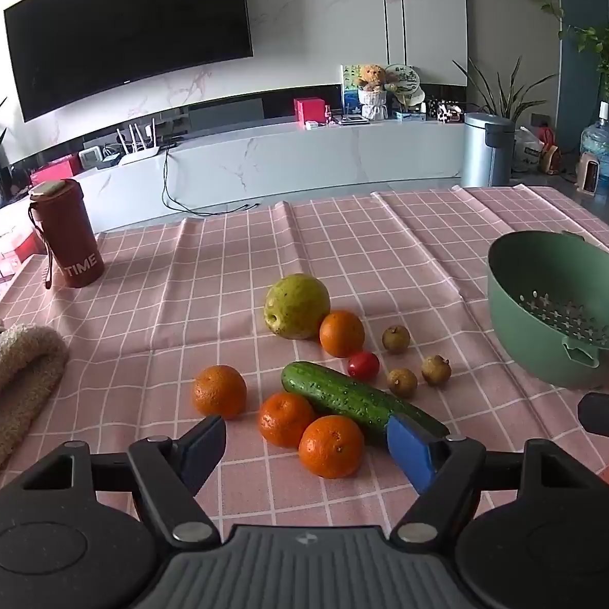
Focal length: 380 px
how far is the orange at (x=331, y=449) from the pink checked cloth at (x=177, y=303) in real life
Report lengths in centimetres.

29.0 cm.

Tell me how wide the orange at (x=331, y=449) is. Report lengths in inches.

1.8 in.

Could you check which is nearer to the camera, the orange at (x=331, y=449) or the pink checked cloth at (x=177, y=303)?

The orange.

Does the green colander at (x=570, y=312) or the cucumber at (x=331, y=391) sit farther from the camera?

The green colander.

